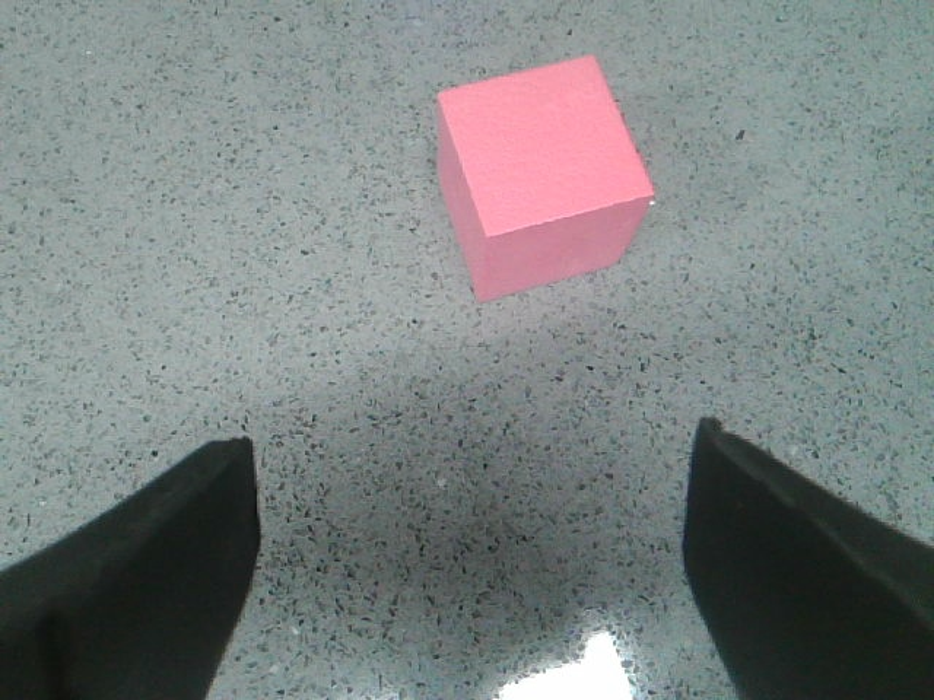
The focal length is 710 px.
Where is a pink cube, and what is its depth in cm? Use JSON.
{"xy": [546, 185], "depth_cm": 23.8}
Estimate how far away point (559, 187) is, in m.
0.24
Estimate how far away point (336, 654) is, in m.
0.24
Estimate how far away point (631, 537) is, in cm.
25.5
